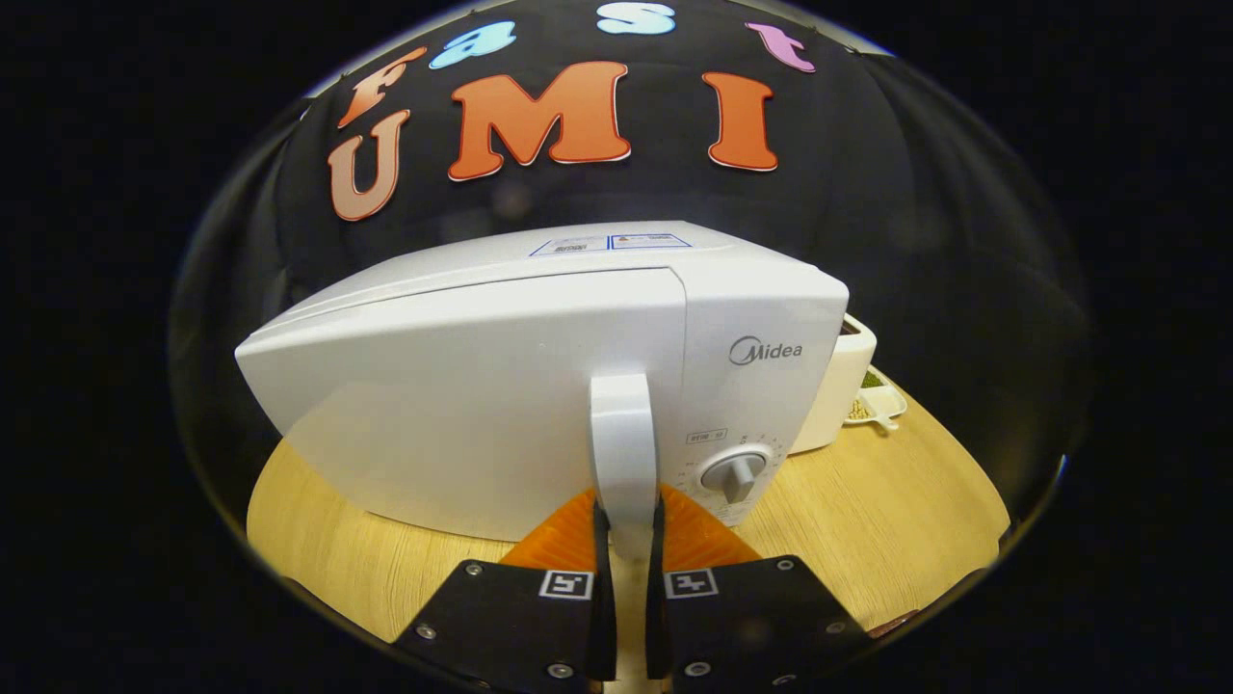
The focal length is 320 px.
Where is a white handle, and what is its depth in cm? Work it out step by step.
Location: (622, 425)
Opposite edges: (593, 471), (656, 465)
Size in the image = sqrt((656 - 593)^2 + (471 - 465)^2) = 63 px
True size ≈ 2.1 cm
Distance = focal length * true size / size in the image = 320 * 2.1 / 63 = 10.7 cm
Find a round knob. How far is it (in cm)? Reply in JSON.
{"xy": [729, 475], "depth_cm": 15.4}
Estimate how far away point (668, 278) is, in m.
0.108
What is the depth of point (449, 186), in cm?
45.7
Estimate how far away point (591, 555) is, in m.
0.084
